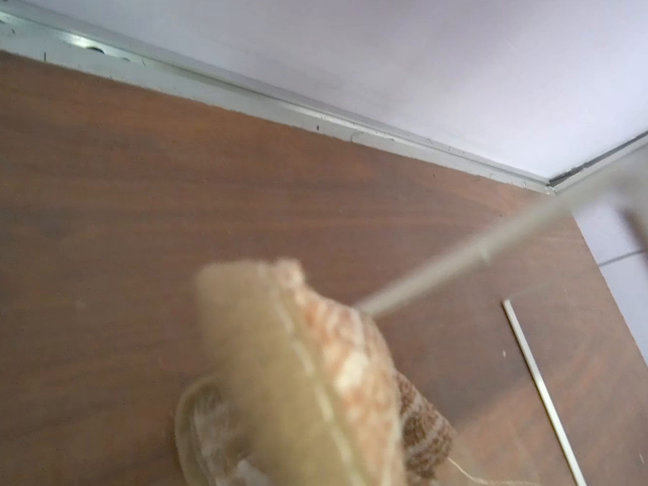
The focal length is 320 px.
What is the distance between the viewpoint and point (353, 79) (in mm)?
276

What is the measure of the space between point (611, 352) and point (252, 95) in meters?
0.535

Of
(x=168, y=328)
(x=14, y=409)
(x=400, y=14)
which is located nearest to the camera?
(x=14, y=409)

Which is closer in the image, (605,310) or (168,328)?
(168,328)

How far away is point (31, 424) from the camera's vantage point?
114mm

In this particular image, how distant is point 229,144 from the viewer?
0.687 feet

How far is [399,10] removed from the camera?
233mm

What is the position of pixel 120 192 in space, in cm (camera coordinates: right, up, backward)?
(-10.0, 2.3, -16.3)

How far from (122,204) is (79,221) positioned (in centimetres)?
1.9

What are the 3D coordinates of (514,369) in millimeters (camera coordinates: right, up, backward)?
(169, -105, -278)

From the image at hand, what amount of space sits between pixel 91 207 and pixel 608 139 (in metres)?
0.714

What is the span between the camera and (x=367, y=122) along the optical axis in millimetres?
312

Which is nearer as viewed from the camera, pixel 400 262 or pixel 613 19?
pixel 400 262

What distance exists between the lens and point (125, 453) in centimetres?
12.3

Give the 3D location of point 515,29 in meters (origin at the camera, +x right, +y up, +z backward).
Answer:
(0.165, 0.172, -0.280)

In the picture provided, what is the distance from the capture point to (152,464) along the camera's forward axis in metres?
0.126

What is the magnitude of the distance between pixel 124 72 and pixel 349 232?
0.540 ft

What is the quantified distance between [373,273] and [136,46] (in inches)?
7.94

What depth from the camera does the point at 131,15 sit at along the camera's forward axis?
0.192m

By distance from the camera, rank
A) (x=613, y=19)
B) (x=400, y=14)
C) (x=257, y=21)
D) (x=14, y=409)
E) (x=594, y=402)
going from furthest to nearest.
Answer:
(x=594, y=402)
(x=613, y=19)
(x=400, y=14)
(x=257, y=21)
(x=14, y=409)

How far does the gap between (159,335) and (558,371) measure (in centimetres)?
36.7

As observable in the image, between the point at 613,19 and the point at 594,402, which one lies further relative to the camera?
the point at 594,402

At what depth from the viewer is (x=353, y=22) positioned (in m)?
0.232
